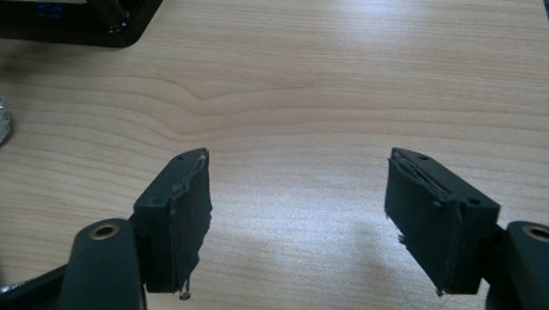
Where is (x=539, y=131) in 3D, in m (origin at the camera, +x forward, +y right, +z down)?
(0.148, 0.129, -0.012)

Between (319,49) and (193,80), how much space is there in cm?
8.1

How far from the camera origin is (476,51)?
174 mm

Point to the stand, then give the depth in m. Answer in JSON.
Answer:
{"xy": [80, 10], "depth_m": 0.217}

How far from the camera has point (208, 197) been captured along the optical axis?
0.09 metres

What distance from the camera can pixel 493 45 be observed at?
0.573ft

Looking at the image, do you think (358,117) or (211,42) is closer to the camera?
(358,117)

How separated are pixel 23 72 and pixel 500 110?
0.992ft

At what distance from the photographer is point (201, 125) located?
0.17 meters

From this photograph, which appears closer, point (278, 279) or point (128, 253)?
point (128, 253)

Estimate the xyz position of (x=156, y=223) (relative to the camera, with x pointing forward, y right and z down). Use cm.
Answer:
(6.8, -2.6, 1.5)

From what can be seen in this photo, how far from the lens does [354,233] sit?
0.449 ft

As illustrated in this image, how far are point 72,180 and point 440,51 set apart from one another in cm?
22.2

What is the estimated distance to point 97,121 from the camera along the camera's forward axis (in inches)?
7.25

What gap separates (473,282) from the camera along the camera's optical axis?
0.231 feet

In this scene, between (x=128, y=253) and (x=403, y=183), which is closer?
(x=128, y=253)

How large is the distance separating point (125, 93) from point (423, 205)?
7.18 inches

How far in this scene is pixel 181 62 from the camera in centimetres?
19.9
